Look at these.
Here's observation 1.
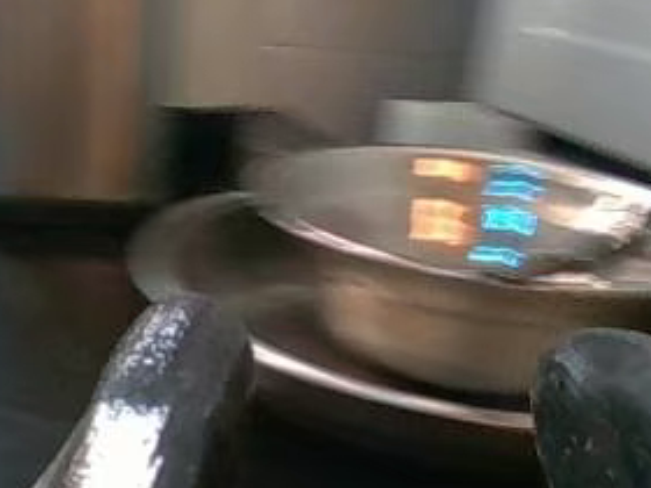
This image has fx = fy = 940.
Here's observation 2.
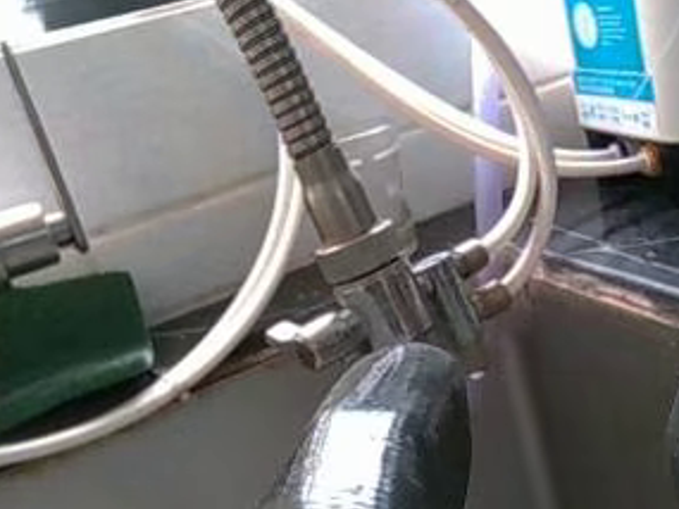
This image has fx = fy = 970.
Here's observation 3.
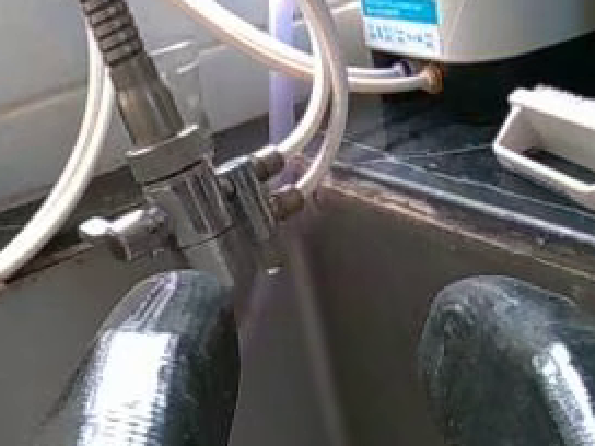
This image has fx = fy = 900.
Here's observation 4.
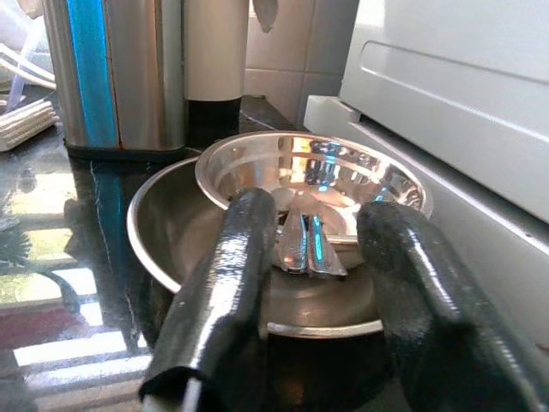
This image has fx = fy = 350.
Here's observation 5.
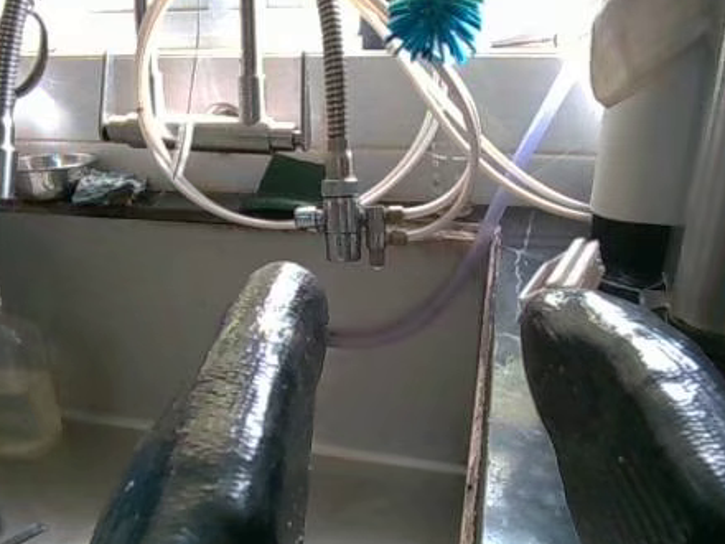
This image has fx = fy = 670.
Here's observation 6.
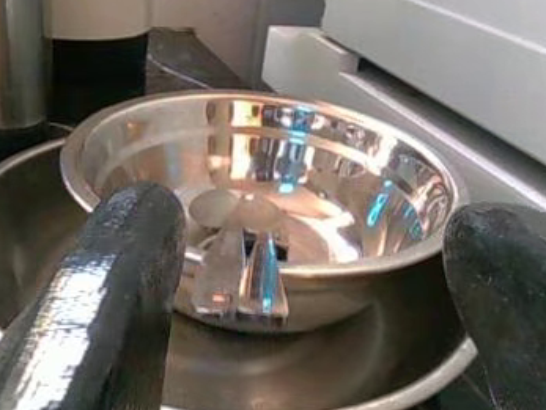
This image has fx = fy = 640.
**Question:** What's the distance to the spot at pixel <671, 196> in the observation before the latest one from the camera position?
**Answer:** Roughly 16.0 inches from the viewpoint.

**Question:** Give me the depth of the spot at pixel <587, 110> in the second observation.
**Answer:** 17.5 inches, roughly.

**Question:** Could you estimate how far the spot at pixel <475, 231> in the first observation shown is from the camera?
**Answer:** 13.2 inches or so.

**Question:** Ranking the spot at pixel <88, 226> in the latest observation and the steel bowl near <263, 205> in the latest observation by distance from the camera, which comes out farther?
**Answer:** The steel bowl near <263, 205> in the latest observation is further away.

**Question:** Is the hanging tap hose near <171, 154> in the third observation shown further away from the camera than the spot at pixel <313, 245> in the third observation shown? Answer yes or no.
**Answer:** No

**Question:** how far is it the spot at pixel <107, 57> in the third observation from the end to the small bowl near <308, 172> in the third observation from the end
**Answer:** ~7.5 inches

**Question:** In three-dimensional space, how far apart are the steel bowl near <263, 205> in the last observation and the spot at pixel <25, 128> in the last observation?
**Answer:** Close to 6.2 inches.

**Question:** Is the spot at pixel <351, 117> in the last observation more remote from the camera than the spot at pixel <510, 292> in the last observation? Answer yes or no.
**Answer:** Yes

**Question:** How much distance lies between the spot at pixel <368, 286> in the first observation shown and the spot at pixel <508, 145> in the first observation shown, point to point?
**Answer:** Around 11.8 inches, point to point.

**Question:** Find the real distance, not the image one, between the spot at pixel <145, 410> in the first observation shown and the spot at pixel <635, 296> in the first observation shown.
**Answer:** Somewhere around 8.1 inches.

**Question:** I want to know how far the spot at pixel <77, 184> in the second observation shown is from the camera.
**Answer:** The camera is 16.2 inches from the spot at pixel <77, 184> in the second observation shown.

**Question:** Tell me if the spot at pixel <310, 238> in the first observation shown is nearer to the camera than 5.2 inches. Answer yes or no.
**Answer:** No

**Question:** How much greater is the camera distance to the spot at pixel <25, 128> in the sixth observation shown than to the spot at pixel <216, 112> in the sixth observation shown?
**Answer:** That's about 2.5 inches.

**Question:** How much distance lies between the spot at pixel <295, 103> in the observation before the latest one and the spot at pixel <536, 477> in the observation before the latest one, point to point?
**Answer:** They're about 16.2 inches apart.

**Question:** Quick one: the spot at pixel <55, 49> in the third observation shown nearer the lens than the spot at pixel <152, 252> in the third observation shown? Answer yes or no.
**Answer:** No

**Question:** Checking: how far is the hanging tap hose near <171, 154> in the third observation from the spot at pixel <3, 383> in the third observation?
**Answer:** approx 6.8 inches

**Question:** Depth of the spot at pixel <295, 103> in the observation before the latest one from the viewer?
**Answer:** Approximately 22.0 inches.

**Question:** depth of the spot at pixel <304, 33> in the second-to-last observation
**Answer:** I'd say 22.3 inches.

